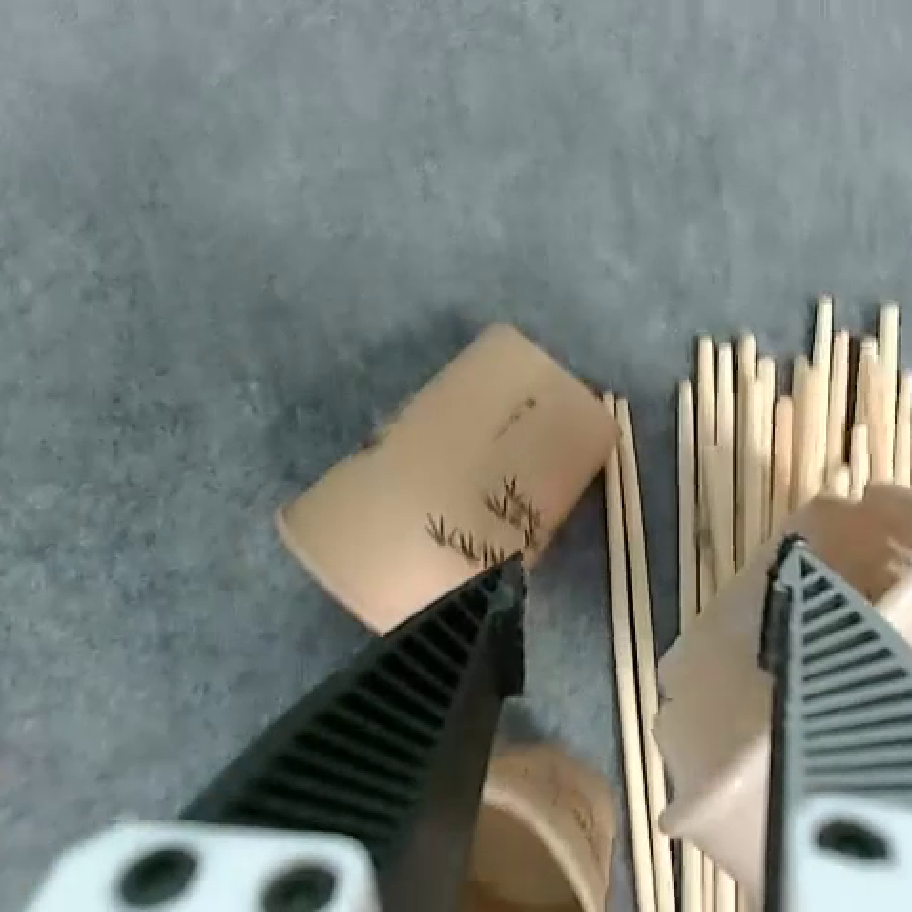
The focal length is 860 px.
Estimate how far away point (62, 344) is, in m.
0.335
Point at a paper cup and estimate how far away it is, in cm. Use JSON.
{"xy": [441, 474], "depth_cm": 23.4}
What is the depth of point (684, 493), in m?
0.279
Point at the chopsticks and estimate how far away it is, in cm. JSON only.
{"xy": [777, 418], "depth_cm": 27.3}
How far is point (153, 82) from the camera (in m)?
0.340
